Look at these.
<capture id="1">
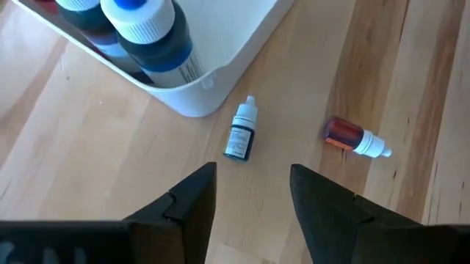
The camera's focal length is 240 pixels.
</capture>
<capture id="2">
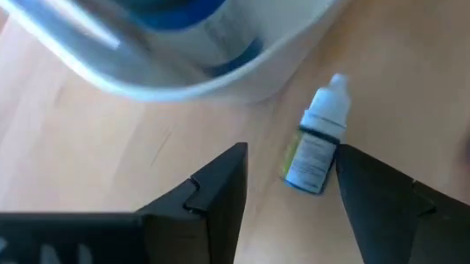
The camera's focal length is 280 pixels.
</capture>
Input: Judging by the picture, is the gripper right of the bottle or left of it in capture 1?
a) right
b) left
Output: b
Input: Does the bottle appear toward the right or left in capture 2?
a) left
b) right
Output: b
